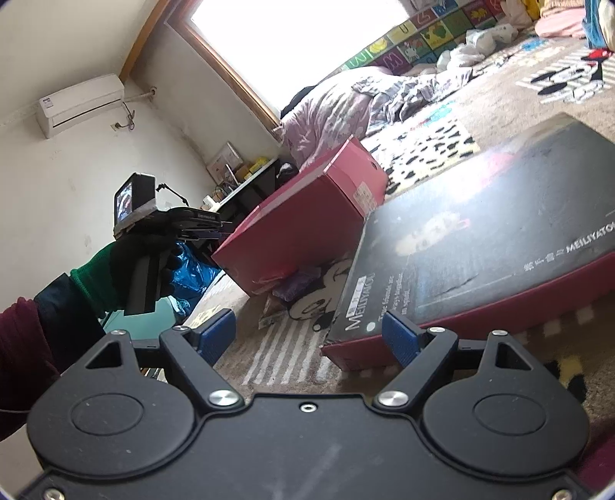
Query: how far away is the dark box lid at (x=481, y=246) from the camera in this shot
In meters, please. Reply in plain English.
Result: Its depth is about 0.17 m.
Query: For this image, determine the depth of the surface at (x=148, y=114). In meters, please. Reply in plain English.
Result: 2.15 m, roughly.
Query: Estimate, in the real 3D scene, the distance from the surface at (x=284, y=175) to the dark box lid at (x=481, y=246). In meters, please. Reply in plain English.
Result: Best guess: 1.83 m.
Query: Which one is closer to the lens, the surface at (x=293, y=120) or the surface at (x=284, y=175), in this image? Reply in plain English.
Result: The surface at (x=293, y=120) is in front.
Query: Is the surface at (x=287, y=239) in front of the surface at (x=422, y=97), as seen from the camera?
Result: yes
Query: The surface at (x=473, y=185) is how far from the camera? In meters, please. Reply in plain English.
Result: Close to 0.23 m.
Query: Length of the straight line joining the surface at (x=293, y=120) and the surface at (x=422, y=97)? In meters, please. Reply in plain English.
Result: Around 0.80 m.
